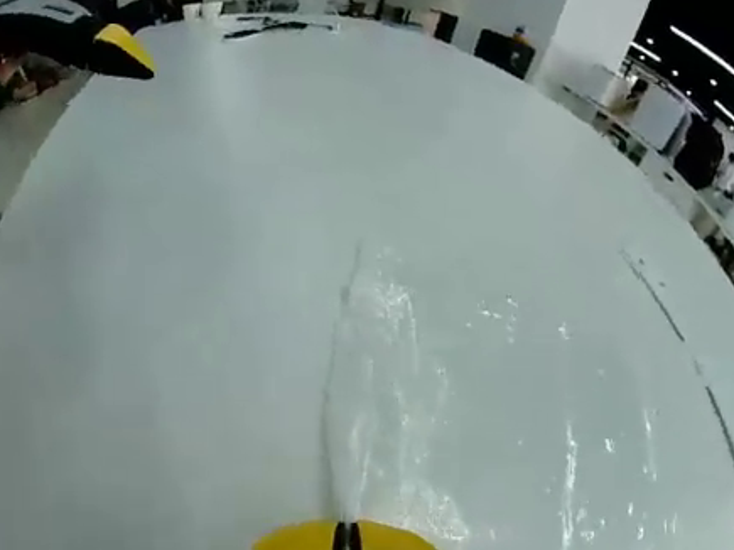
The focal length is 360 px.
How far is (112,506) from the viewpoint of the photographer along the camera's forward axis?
0.090 meters

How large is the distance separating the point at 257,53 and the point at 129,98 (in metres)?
0.272

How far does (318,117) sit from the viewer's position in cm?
34.1

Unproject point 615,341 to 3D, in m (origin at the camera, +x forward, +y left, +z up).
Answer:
(0.221, -0.190, -0.040)

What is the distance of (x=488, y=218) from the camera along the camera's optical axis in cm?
27.6

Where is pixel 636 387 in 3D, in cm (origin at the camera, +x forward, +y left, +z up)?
(19.8, -20.1, -6.9)

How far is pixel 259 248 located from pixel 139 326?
0.079 metres

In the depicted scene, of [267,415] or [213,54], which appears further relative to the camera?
[213,54]

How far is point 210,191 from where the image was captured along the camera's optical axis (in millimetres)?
226

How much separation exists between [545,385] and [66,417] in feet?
0.809

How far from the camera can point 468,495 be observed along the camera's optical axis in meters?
0.128

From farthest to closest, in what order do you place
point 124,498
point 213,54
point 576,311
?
point 213,54, point 576,311, point 124,498

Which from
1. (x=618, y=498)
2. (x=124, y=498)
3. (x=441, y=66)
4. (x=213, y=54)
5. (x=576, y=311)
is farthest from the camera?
(x=441, y=66)

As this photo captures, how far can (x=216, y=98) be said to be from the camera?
0.348 metres

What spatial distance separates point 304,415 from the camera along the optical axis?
13.8 cm

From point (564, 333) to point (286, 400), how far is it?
7.14 inches

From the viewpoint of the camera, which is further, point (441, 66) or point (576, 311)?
point (441, 66)

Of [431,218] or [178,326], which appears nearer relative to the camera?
[178,326]

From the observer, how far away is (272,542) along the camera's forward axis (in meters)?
0.074

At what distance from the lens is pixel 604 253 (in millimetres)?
307

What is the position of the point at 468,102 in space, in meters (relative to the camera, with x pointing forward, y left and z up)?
(0.528, -0.167, 0.293)

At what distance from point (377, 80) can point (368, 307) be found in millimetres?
446

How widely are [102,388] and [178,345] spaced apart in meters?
0.043
